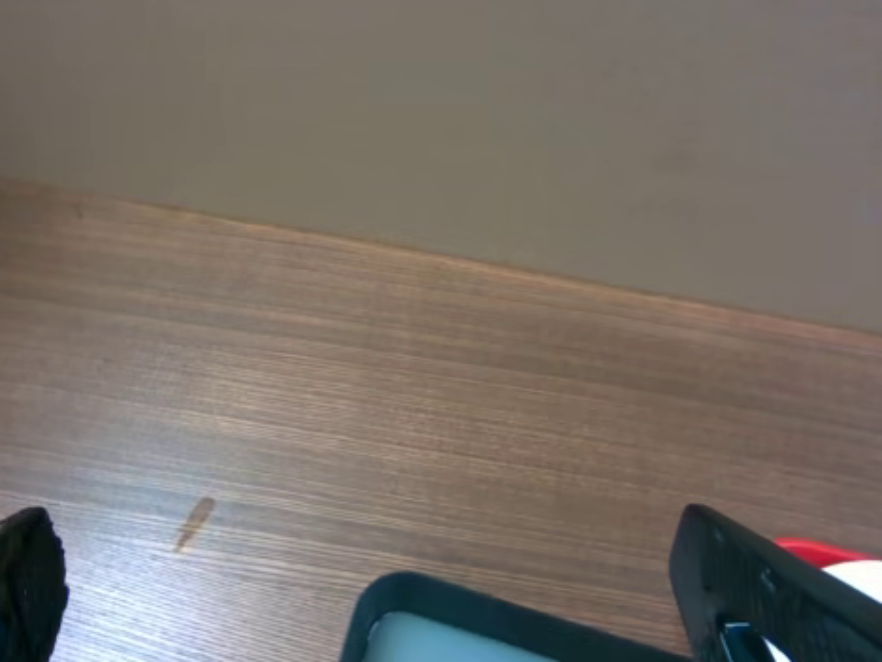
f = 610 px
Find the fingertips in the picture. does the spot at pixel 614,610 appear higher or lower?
lower
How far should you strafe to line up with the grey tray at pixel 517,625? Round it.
0.07 metres to the right
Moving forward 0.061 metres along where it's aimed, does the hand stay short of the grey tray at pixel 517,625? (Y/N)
Y
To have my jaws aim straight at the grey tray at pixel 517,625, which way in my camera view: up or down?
down
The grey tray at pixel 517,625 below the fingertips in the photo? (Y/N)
Y
